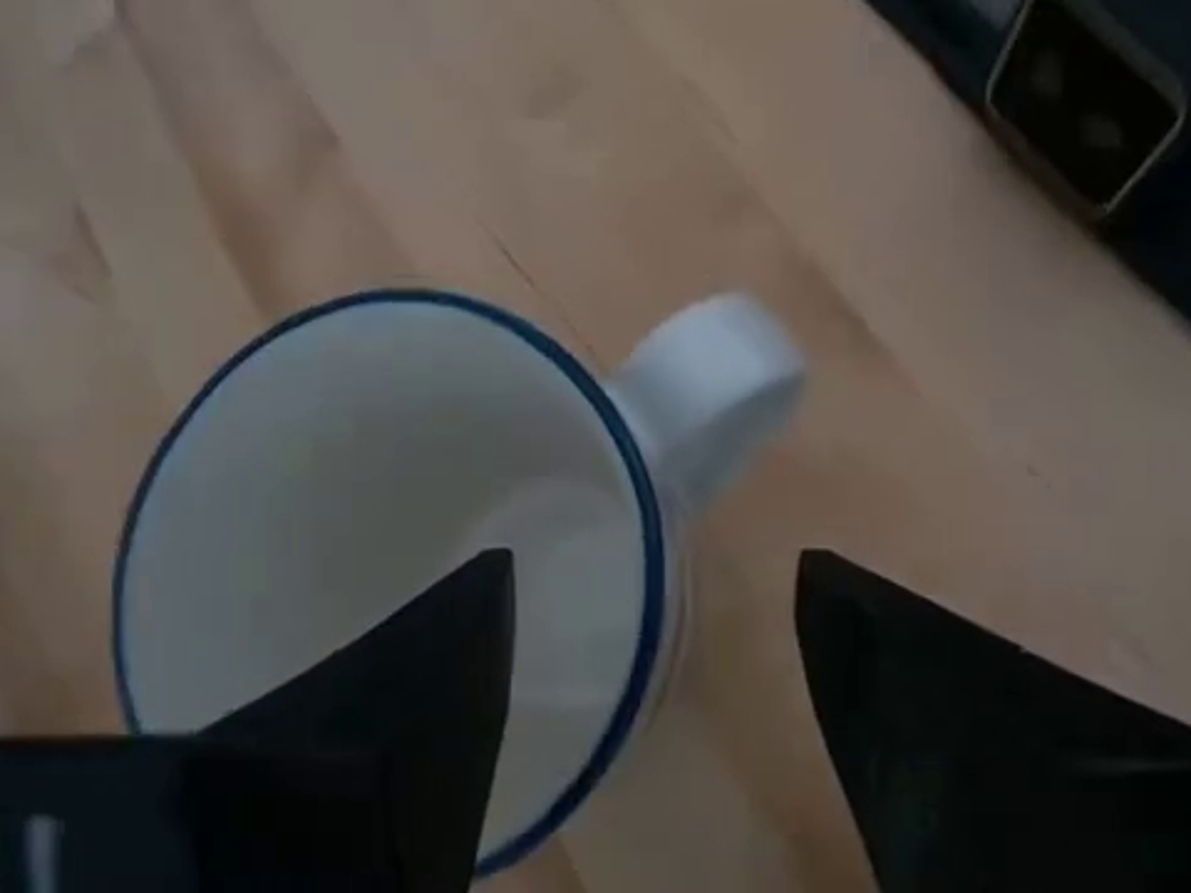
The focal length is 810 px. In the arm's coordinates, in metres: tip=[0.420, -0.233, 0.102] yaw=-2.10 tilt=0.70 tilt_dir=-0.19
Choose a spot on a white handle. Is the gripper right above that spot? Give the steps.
White handle: pixel (708, 383)
Where the gripper would land: (670, 594)
Error right in the image ≈ 0.006 m
Error up in the image ≈ 0.032 m
Image right, in the arm's axes = (cos(yaw), sin(yaw)) = (cos(-2.10), sin(-2.10)) = (-0.505, -0.863)
Image up, in the arm's axes = (-sin(yaw), cos(yaw)) = (0.863, -0.505)
Move = error right · image right + error up · image up = 0.006 · (-0.505, -0.863) + 0.032 · (0.863, -0.505) = (0.025, -0.021) m
New position = tip + move = (0.420, -0.233) + (0.025, -0.021) = (0.445, -0.254) m
Distance to move = √(0.025² + (-0.021)²) = 0.033 m
Lined up (within 0.02 m)? 0.033 ≥ 0.02, so no
